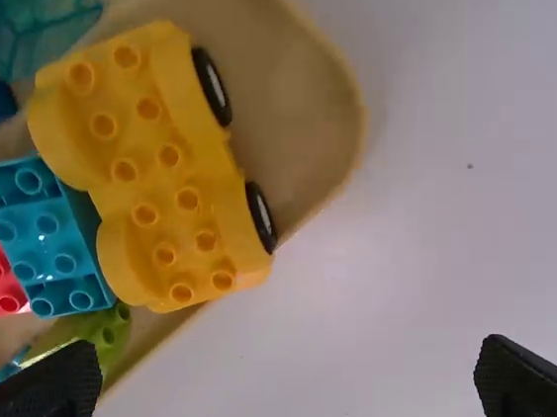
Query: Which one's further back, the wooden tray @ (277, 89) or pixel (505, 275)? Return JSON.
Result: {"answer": "pixel (505, 275)"}
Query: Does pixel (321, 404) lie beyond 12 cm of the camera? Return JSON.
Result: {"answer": true}
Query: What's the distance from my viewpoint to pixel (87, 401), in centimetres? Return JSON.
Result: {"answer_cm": 8.8}
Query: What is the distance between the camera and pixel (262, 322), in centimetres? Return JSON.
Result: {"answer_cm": 18.2}
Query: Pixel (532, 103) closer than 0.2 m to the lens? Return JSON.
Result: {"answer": true}
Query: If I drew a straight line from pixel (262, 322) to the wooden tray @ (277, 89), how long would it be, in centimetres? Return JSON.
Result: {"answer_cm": 10.6}
